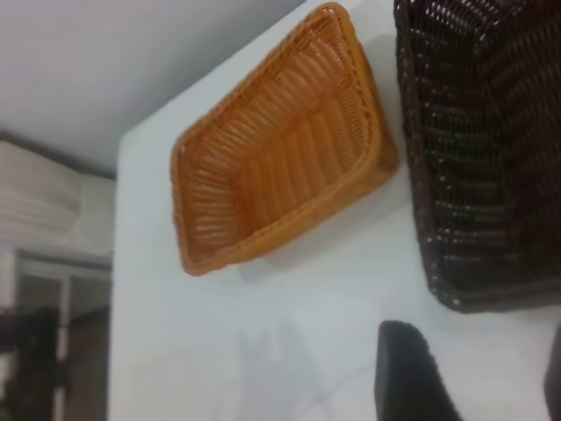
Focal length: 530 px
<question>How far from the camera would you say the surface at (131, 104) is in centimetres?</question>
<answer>About 93.8 cm.</answer>
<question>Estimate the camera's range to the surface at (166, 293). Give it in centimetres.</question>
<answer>About 76.1 cm.</answer>
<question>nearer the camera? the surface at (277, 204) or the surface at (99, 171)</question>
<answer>The surface at (277, 204).</answer>
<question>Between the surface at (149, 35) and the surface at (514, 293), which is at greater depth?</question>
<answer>The surface at (149, 35).</answer>
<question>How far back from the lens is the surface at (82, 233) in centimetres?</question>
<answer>About 111.3 cm.</answer>
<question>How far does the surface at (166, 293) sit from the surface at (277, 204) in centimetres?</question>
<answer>About 24.7 cm.</answer>
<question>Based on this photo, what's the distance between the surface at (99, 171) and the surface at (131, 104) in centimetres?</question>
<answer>About 27.2 cm.</answer>
